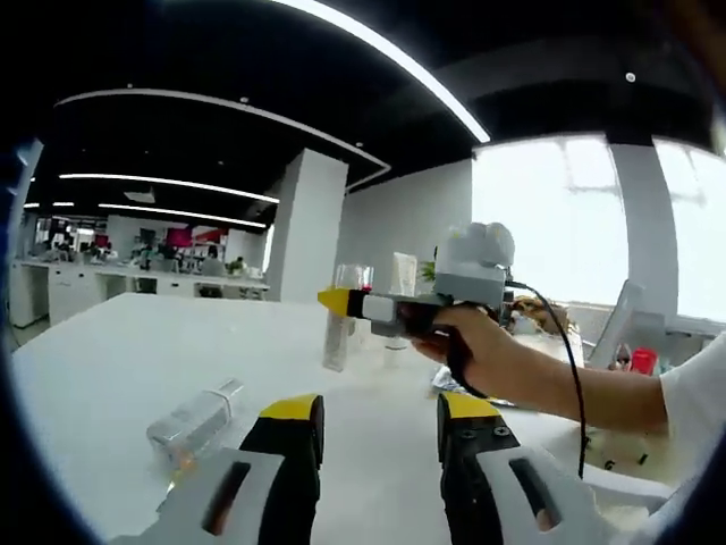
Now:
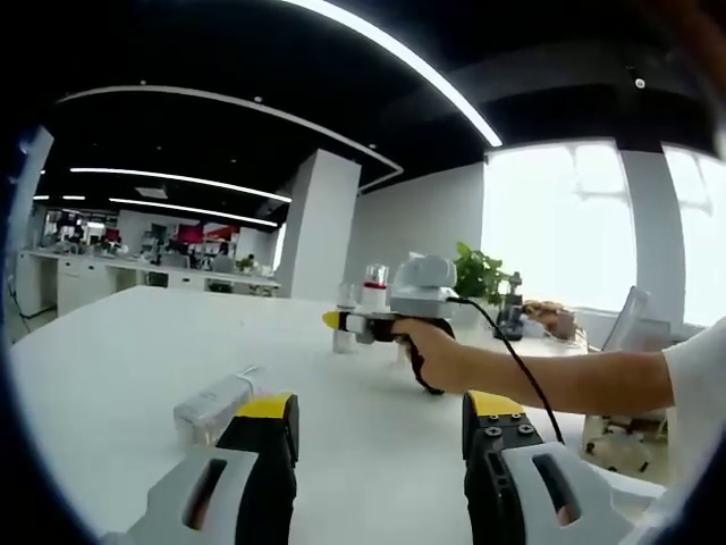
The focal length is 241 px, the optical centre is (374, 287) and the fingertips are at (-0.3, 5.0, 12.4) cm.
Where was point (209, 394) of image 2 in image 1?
[181, 413]
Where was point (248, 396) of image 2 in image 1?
[225, 413]
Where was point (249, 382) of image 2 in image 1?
[225, 398]
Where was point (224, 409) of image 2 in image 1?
[196, 429]
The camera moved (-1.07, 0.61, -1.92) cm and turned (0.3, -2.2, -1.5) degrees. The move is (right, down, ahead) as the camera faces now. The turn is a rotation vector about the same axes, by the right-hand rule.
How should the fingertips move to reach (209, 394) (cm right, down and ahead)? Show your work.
Same point in image 1: (181, 413)
Lens distortion: too large to triangulate
Depth ≈ 13.6 cm
Right of the camera ≈ -12.4 cm
Down from the camera ≈ 8.1 cm
Offset = (right, down, depth) - fingertips = (-12.4, 8.1, 13.6) - (-0.3, 5.0, 12.4) = (-12.1, 3.1, 1.2) cm
Between the fingers? no
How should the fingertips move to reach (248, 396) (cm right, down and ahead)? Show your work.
Same point in image 1: (225, 413)
Lens distortion: too large to triangulate
Depth ≈ 17.5 cm
Right of the camera ≈ -11.1 cm
Down from the camera ≈ 9.6 cm
Offset = (right, down, depth) - fingertips = (-11.1, 9.6, 17.5) - (-0.3, 5.0, 12.4) = (-10.8, 4.6, 5.1) cm
Between the fingers? no
